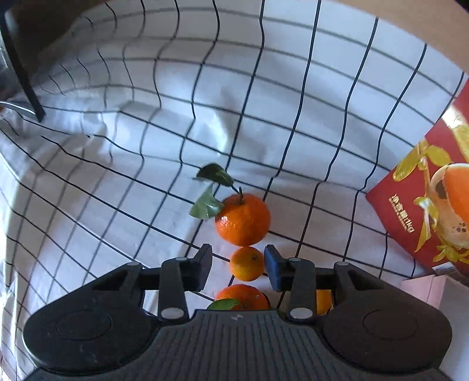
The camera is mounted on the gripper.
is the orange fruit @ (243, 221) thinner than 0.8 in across No
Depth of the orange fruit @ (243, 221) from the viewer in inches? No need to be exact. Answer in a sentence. The camera is separated from the orange fruit @ (243, 221) by 7 in.
